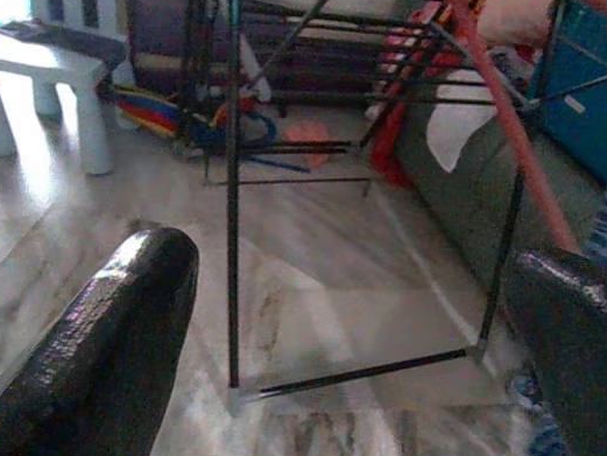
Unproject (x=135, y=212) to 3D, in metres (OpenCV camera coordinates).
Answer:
(-0.385, -0.034, 1.108)

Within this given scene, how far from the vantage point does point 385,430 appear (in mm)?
861

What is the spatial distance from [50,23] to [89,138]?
0.300 m

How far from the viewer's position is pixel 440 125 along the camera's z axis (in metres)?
1.073

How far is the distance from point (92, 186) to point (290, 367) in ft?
2.099

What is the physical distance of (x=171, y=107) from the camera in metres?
1.160

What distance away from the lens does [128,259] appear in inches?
3.18

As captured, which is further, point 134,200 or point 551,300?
point 134,200

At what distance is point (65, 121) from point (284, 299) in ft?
2.546

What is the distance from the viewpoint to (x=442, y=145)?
1.075m

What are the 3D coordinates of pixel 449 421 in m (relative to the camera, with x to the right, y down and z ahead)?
(0.279, 0.372, 0.900)

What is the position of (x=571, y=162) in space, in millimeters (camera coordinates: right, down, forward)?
(512, -125, 888)

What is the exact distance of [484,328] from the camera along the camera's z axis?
97.2 centimetres

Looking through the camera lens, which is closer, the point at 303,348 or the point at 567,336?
the point at 567,336

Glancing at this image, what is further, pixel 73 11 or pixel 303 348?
pixel 73 11

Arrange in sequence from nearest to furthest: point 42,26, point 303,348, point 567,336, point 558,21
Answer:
point 567,336 < point 558,21 < point 303,348 < point 42,26

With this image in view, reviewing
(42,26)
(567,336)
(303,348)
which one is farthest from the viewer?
(42,26)

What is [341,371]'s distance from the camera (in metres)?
0.927

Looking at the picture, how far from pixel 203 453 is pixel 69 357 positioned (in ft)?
2.650

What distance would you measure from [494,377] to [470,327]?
0.406 feet

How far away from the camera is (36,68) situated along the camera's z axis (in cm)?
101.2

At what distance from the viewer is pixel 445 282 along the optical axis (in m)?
1.157

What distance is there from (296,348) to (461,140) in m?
0.575
